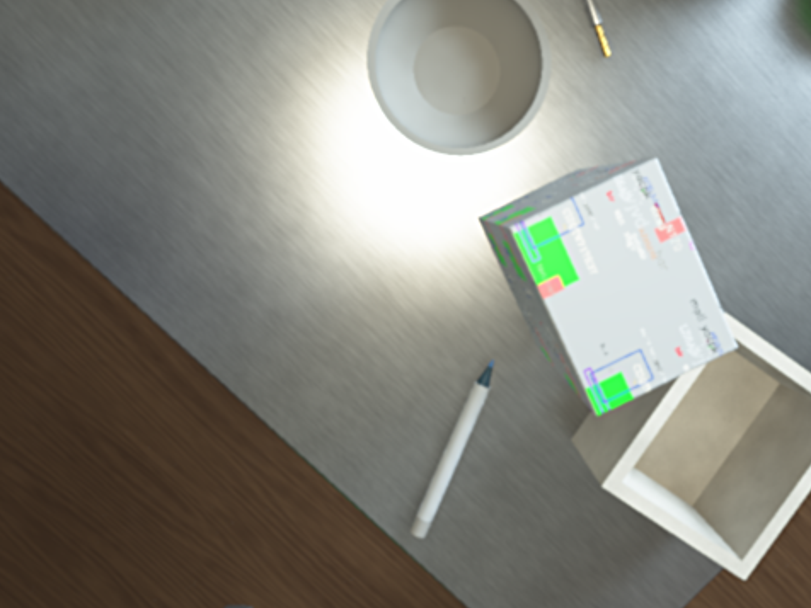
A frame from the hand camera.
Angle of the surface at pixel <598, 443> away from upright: 0 degrees
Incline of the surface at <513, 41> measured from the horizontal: 44 degrees
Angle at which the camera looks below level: 82 degrees
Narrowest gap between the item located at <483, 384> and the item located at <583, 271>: 0.026m
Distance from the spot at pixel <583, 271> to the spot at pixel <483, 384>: 0.164m
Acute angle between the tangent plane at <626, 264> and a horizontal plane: 0 degrees
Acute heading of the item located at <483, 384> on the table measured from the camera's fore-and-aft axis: 21 degrees
